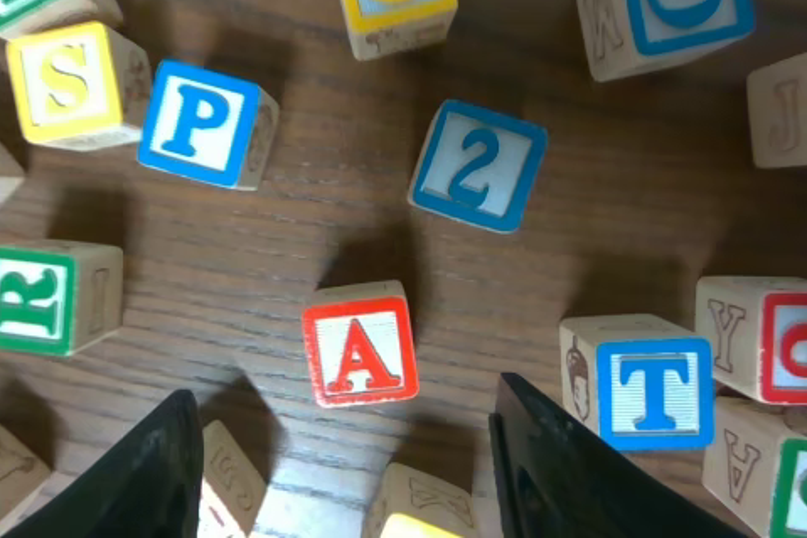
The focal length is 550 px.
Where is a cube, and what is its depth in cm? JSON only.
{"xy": [213, 113], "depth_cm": 15.2}
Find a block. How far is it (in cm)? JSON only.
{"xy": [482, 150], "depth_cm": 14.6}
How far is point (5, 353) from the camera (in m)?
0.193
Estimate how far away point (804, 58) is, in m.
0.144
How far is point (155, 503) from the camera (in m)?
0.073
